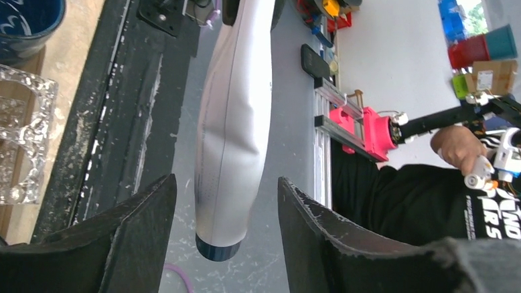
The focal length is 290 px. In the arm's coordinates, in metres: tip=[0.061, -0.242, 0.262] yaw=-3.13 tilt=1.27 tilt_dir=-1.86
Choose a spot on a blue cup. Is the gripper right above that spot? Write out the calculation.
Blue cup: at (9, 3)
Spot straight below the gripper: (72, 204)
Error right in the picture ≈ -0.102 m
Error up in the picture ≈ 0.178 m
Picture right, in the arm's axes = (cos(yaw), sin(yaw)) = (cos(-3.13), sin(-3.13)) = (-1.000, -0.012)
Picture up, in the arm's axes = (-sin(yaw), cos(yaw)) = (0.012, -1.000)
Move = error right · picture right + error up · picture up = -0.102 · (-1.000, -0.012) + 0.178 · (0.012, -1.000) = (0.104, -0.177) m
Goal = tip + move = (0.061, -0.242) + (0.104, -0.177) = (0.165, -0.419) m
Distance to move = √(0.104² + (-0.177)²) = 0.205 m
Lined up (within 0.02 m)? 0.205 ≥ 0.02, so no
